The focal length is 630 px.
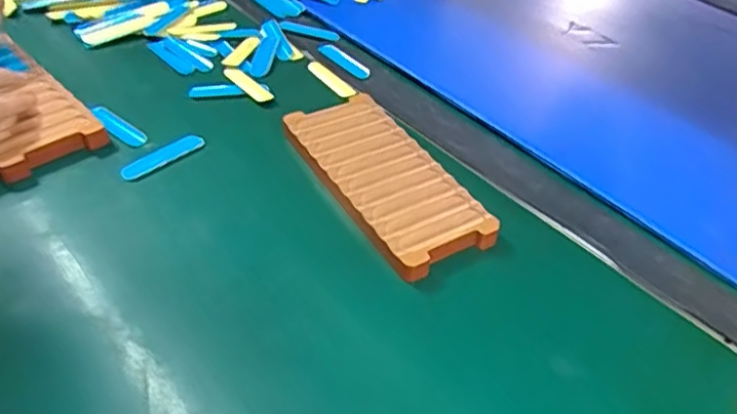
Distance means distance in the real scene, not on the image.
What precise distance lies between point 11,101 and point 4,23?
199 mm

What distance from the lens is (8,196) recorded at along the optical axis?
44.2 cm

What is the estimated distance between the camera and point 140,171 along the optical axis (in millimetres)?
461

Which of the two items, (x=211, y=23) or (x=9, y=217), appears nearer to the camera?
(x=9, y=217)

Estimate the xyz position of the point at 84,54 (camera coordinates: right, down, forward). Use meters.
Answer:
(-0.273, -0.146, 0.637)

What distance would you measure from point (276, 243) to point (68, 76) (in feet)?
1.194

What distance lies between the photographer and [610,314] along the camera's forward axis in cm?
36.1

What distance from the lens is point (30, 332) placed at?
0.361 m

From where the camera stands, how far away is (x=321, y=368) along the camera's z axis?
340 millimetres

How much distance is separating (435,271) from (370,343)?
0.069 meters

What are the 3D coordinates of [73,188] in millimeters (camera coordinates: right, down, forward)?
(-201, -13, 449)

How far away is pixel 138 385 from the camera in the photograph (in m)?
0.329

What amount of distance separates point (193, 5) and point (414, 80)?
25.7 centimetres

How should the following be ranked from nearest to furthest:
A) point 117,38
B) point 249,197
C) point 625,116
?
point 249,197, point 625,116, point 117,38

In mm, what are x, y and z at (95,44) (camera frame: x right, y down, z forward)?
(-260, -155, 633)

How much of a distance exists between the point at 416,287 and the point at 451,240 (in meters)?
0.038

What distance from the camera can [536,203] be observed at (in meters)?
0.435

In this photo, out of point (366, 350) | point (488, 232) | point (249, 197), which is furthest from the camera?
point (249, 197)

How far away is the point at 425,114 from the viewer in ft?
1.708

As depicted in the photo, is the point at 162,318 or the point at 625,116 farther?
the point at 625,116

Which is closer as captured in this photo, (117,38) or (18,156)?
(18,156)

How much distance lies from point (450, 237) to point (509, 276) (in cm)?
4.4

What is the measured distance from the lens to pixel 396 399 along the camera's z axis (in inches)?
12.81
